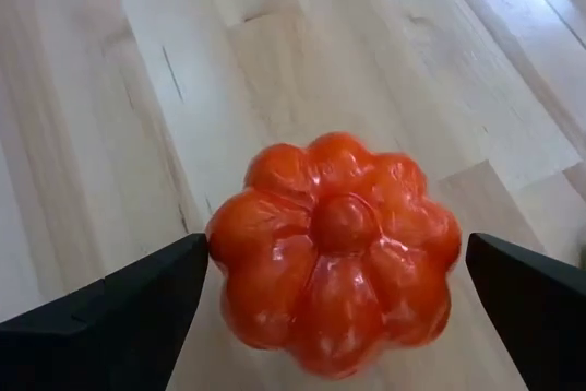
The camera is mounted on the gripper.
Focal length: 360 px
fingertip offset to the orange-red pumpkin located at (335, 251): left by 0.004 m, up by 0.005 m and back by 0.009 m
